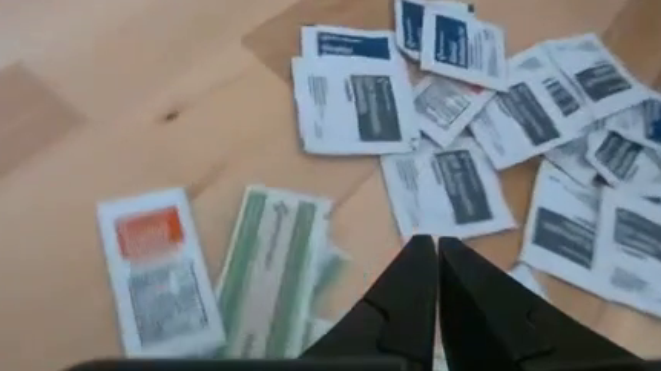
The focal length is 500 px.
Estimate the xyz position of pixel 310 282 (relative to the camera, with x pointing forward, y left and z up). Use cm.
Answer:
(19.8, 0.7, -3.8)

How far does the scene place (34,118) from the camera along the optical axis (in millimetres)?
205

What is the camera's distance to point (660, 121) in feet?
0.899

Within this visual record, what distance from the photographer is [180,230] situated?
7.74 inches

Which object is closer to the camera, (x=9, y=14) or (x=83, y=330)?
(x=83, y=330)

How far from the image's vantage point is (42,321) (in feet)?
0.577

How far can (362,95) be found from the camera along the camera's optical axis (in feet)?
0.786

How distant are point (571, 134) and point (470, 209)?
0.081 meters

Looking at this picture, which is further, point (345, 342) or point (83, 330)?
point (83, 330)

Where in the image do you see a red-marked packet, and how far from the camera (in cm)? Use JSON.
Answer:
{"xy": [155, 269], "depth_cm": 18.9}

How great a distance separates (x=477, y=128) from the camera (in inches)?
9.66

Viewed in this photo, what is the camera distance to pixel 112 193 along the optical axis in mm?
198

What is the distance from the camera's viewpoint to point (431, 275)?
8.4 centimetres

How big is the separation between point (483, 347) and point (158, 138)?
0.568 feet

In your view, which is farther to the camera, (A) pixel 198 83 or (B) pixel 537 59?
(B) pixel 537 59

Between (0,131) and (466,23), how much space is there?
8.92 inches

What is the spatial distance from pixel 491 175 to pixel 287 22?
0.127 metres

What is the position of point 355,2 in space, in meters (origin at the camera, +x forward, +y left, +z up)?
(0.267, -0.014, 0.099)
